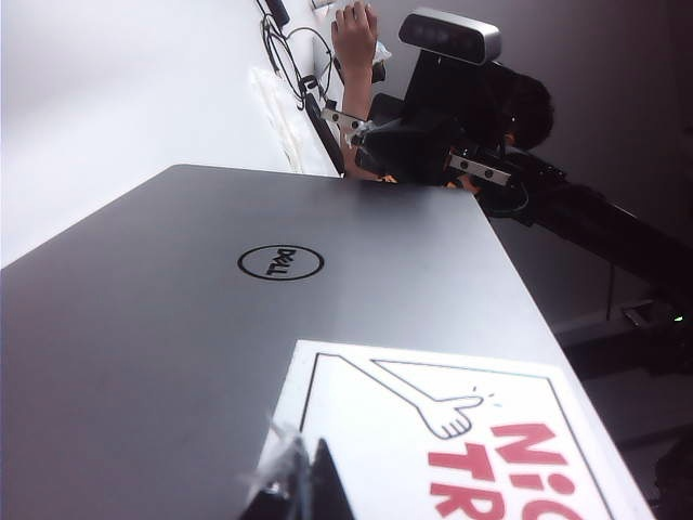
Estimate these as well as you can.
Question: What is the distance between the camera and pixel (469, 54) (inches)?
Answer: The depth is 14.1 in.

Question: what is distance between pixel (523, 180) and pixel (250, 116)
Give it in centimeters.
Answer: That's roughly 36.6 cm.

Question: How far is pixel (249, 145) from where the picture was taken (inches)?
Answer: Pixel (249, 145) sits about 23.6 in away.

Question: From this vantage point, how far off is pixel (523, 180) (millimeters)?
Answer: I'd say 459 mm.

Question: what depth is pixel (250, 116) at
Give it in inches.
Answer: It's 25.4 in away.

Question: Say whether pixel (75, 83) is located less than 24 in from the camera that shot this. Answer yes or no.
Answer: yes

